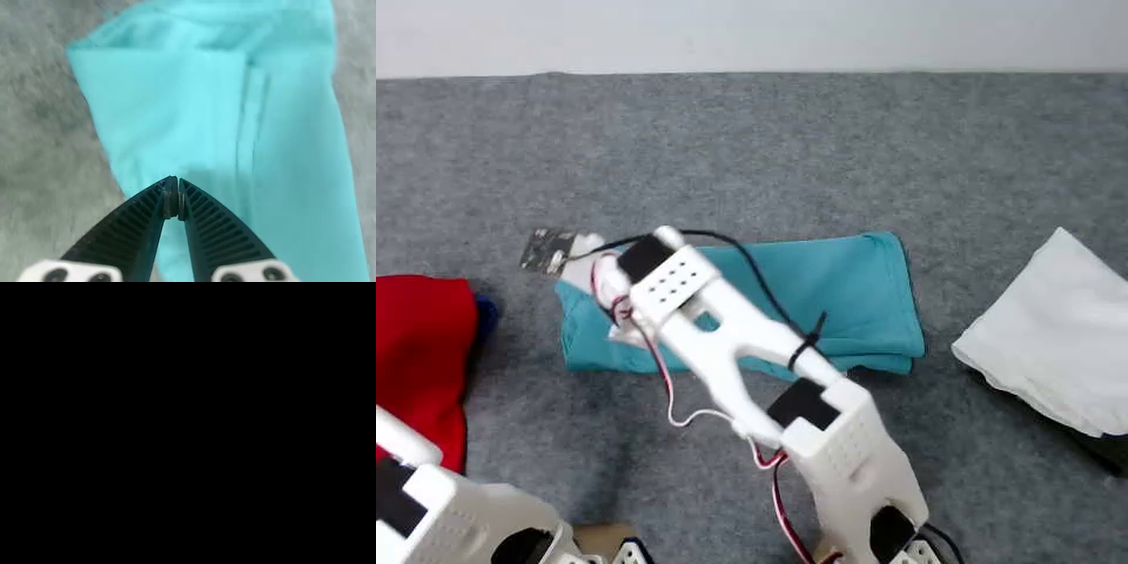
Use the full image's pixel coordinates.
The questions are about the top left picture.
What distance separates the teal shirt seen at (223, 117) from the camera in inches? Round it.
6
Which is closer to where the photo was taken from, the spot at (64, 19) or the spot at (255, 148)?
spot at (64, 19)
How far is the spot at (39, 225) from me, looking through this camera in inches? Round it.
6
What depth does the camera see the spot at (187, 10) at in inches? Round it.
5
